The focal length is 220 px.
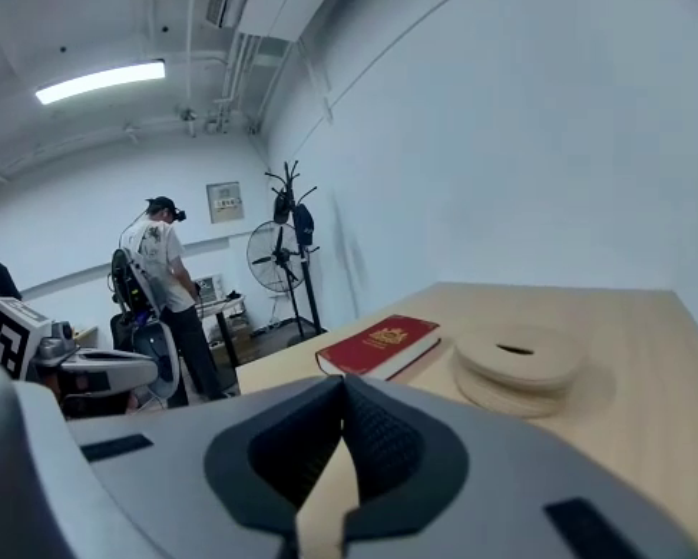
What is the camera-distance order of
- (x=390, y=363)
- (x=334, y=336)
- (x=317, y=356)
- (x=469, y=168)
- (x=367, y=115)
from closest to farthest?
1. (x=390, y=363)
2. (x=317, y=356)
3. (x=334, y=336)
4. (x=469, y=168)
5. (x=367, y=115)

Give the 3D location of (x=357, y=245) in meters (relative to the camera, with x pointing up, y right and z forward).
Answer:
(0.253, 0.065, 1.603)

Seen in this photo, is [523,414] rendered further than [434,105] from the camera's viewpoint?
No

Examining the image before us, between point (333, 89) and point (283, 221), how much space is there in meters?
1.118

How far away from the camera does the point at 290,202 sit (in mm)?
1519

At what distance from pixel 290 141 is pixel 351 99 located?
112.4cm

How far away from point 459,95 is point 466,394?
109.9 cm

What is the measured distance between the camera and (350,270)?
1769 millimetres

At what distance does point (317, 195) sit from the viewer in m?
1.907

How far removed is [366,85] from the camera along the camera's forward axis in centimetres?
107.6

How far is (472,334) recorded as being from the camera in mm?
357

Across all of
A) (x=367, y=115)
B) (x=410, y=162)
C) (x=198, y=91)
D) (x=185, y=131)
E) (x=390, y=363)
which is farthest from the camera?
(x=185, y=131)

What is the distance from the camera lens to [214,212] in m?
2.506

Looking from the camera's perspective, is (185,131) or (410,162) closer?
(410,162)

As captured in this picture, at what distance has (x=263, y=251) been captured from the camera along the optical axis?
2.345 metres

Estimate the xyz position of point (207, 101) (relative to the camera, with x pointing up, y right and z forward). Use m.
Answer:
(2.171, -1.727, 1.857)

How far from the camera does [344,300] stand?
196.8 centimetres

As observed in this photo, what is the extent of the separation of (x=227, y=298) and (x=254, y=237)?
2.534 feet

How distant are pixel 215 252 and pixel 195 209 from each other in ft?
2.067

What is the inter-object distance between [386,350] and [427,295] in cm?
52.6

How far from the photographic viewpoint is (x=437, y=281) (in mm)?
1096

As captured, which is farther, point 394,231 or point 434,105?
point 394,231

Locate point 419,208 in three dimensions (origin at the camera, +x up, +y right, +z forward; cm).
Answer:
(37.0, 37.0, 107.1)
